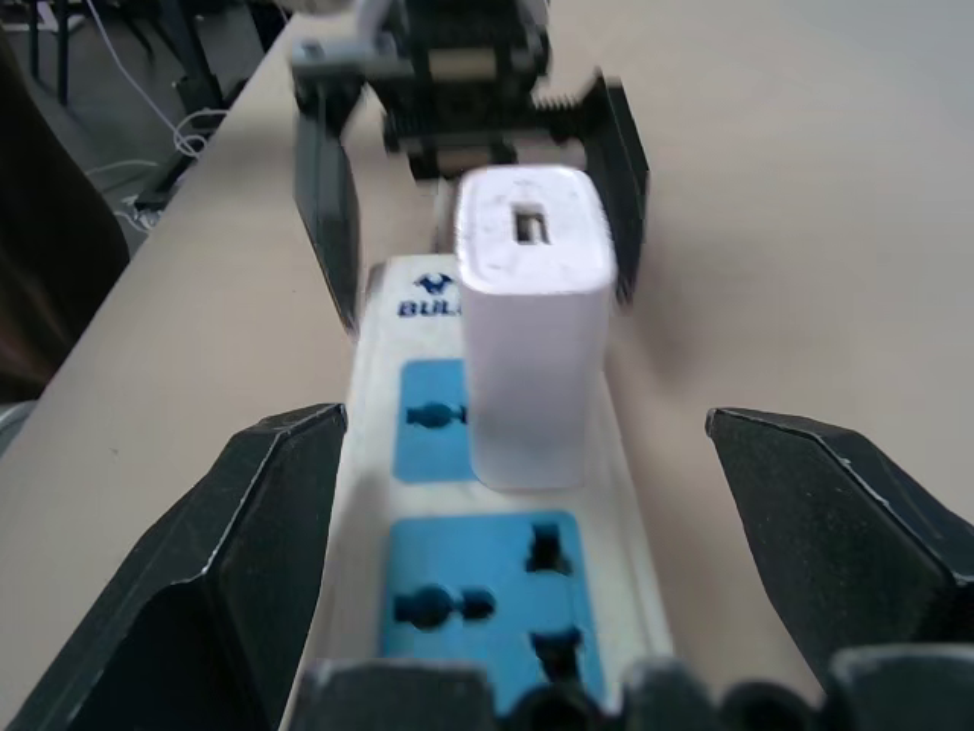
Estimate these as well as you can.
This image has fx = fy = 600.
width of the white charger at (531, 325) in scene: 2.2 centimeters
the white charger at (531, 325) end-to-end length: 5.9 centimeters
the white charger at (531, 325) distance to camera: 9.1 centimeters
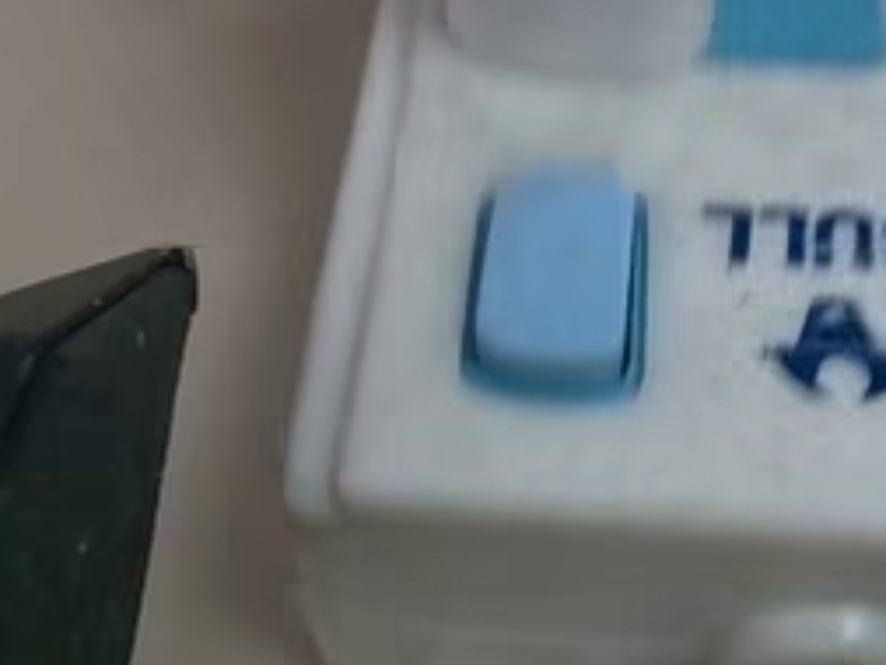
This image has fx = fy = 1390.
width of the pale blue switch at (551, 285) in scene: 1.2 centimeters
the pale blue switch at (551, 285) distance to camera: 9.6 centimeters
